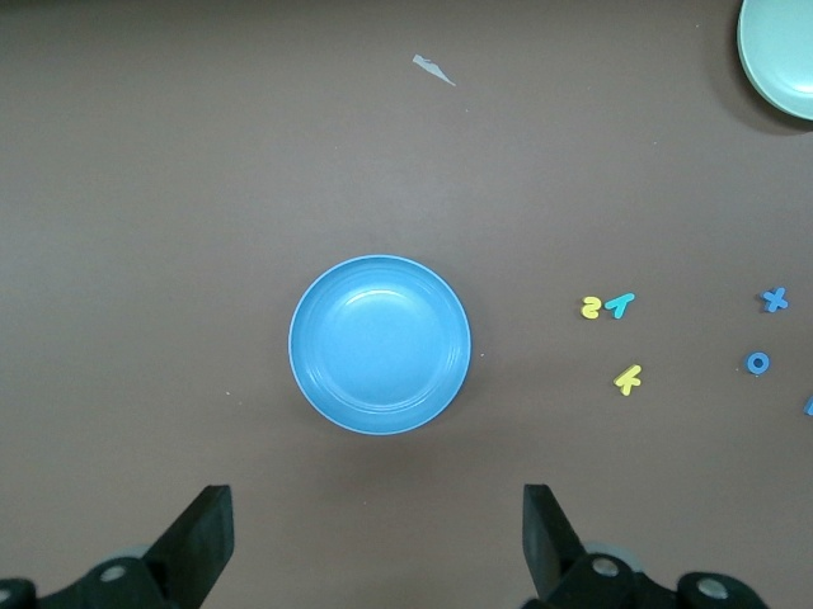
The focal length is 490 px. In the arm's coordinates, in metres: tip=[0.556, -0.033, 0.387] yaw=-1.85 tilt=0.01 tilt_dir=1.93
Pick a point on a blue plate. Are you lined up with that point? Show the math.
Blue plate: at (379, 345)
Where the gripper would land: (404, 333)
Error right in the picture: about -0.028 m
Error up in the picture: about -0.013 m
Picture right, in the arm's axes = (cos(yaw), sin(yaw)) = (cos(-1.85), sin(-1.85)) = (-0.276, -0.961)
Picture up, in the arm's axes = (-sin(yaw), cos(yaw)) = (0.961, -0.276)
Move = error right * picture right + error up * picture up = -0.028 * (-0.276, -0.961) + (-0.013) * (0.961, -0.276) = (-0.005, 0.030) m
Target = tip + move = (0.556, -0.033) + (-0.005, 0.030) = (0.551, -0.003) m
Length of the move = sqrt((-0.005)^2 + 0.030^2) = 0.030 m
Lined up (within 0.02 m)? 0.030 >= 0.02, so no
